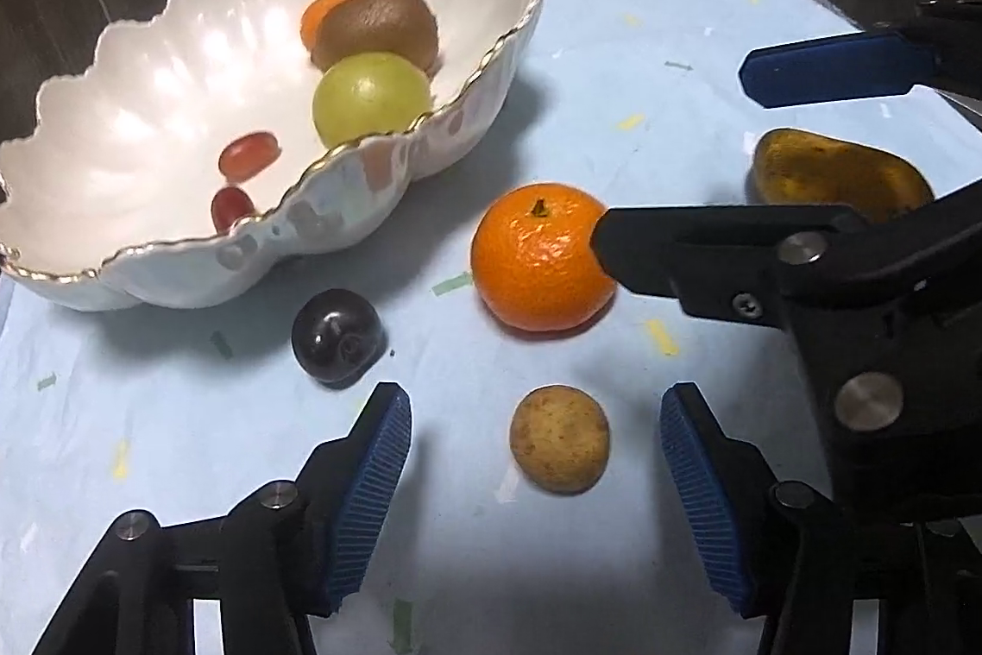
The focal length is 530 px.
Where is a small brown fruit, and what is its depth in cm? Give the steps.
Pixel: (559, 438)
Edge pixels: (508, 440), (610, 440)
Size in the image = 610 - 508 = 102 px
Physical size ≈ 2.5 cm
Distance = focal length * physical size / size in the image = 530 * 2.5 / 102 = 13.0 cm
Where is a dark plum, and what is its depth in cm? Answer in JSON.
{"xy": [336, 336], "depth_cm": 14.8}
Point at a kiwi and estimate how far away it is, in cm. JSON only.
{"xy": [376, 28], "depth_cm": 21.8}
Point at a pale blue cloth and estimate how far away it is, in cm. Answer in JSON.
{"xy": [714, 34], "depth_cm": 28.6}
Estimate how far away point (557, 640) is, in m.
0.105
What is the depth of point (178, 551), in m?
0.063
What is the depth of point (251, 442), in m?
0.143
